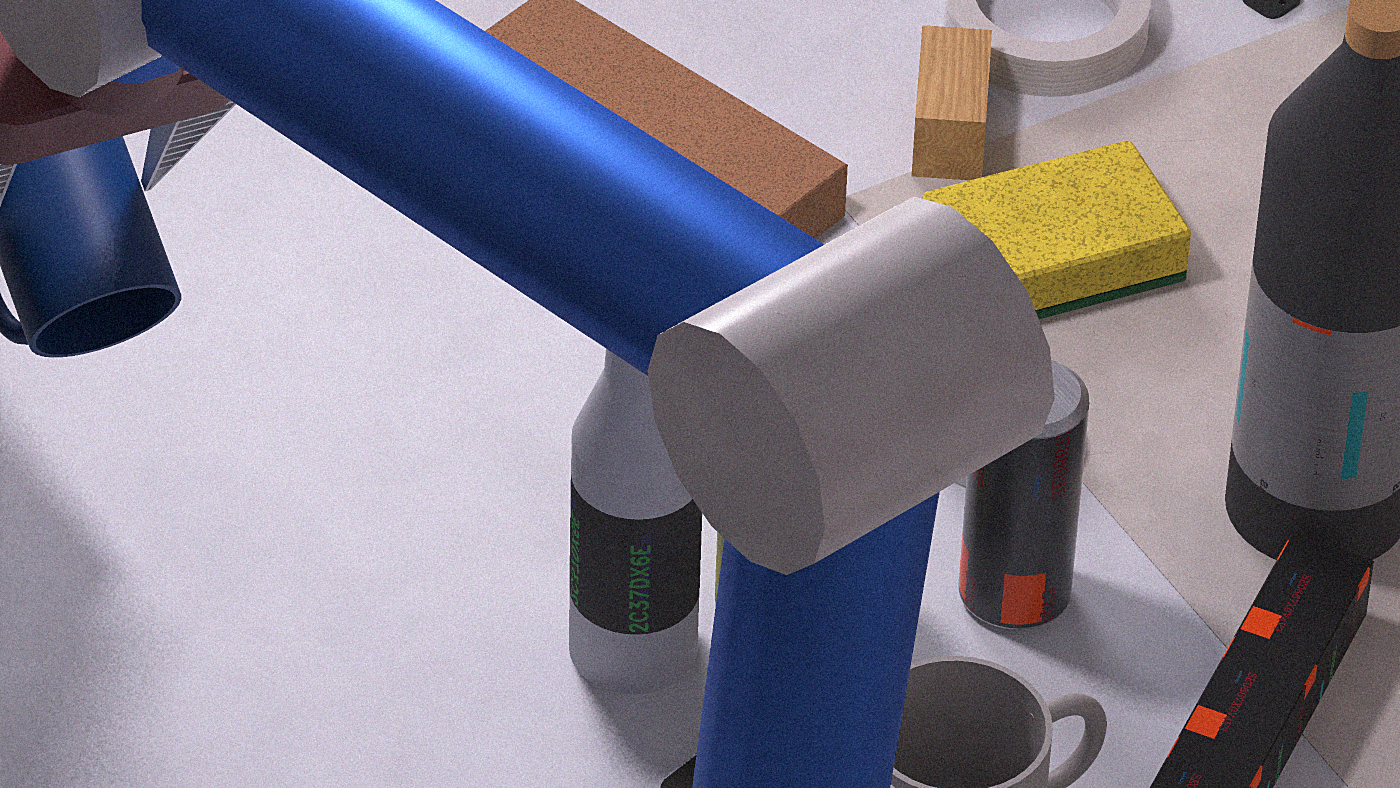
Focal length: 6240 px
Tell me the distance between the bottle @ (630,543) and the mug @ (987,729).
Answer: 0.2 meters
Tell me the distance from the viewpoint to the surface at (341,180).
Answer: 3.1 meters
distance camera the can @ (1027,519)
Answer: 2.9 meters
